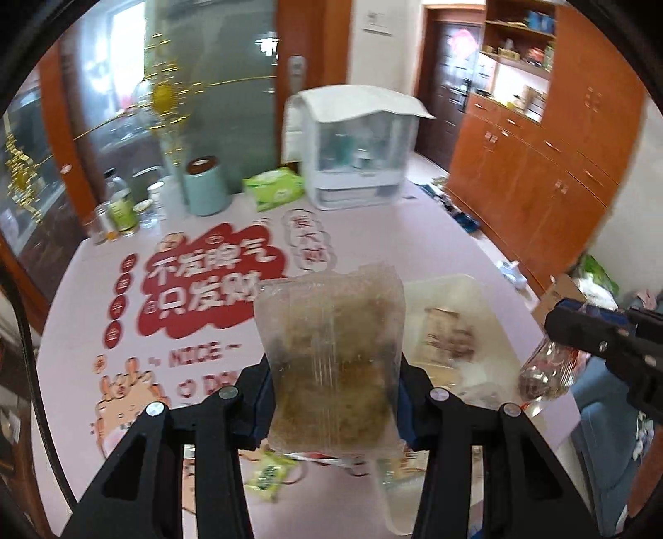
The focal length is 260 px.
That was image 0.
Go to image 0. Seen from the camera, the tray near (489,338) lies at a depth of 335 mm.
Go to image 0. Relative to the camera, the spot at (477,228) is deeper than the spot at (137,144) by 1355 mm.
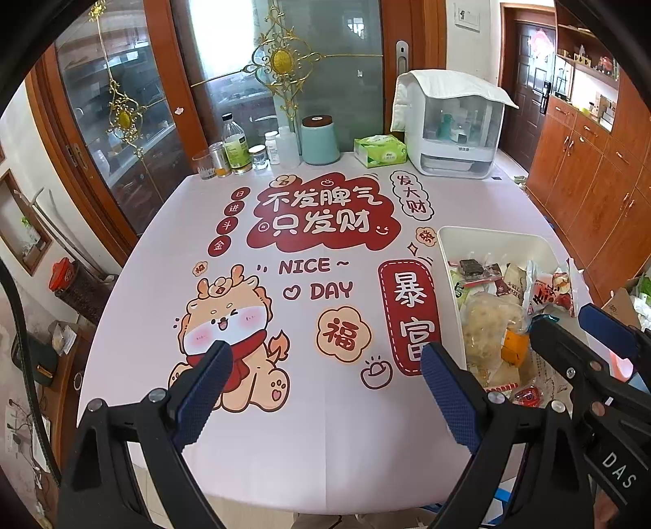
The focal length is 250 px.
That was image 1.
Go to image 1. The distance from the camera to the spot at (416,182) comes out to 592 mm.
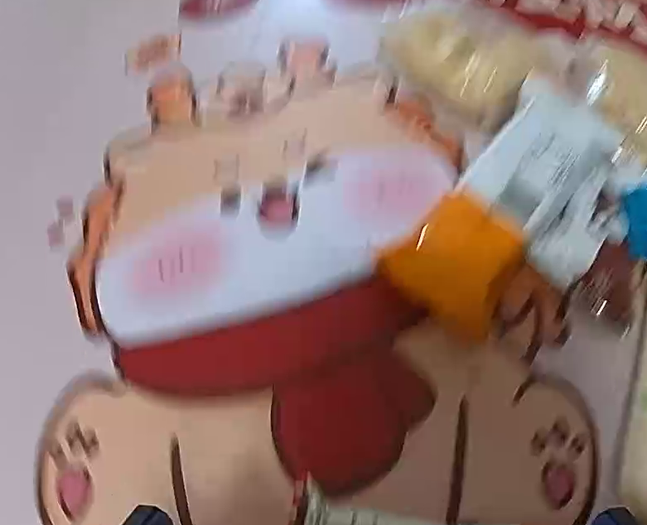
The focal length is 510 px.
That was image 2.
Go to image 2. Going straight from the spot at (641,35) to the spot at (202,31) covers 316 mm.
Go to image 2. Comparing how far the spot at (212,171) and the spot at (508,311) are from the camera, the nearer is the spot at (508,311).
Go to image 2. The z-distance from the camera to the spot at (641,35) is 314 mm.
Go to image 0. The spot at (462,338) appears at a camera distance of 349 mm.
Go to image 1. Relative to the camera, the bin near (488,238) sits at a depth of 357 mm.
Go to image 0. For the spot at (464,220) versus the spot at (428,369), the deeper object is the spot at (464,220).
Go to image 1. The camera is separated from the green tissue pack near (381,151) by 612 mm.
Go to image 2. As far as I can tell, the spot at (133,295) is 194 mm from the camera.
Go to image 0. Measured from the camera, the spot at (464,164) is 1765 mm away.
